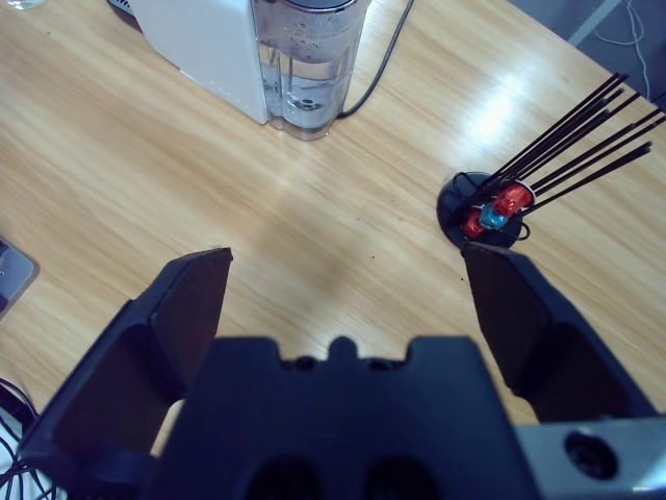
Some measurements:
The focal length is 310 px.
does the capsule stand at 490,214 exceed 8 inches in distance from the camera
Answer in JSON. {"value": true}
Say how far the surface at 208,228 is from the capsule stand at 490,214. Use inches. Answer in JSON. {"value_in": 12}
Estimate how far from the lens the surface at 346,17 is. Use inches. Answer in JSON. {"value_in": 9}
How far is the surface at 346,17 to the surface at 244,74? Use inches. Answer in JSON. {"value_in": 5}
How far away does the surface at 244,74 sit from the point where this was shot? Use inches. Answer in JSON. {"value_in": 12}
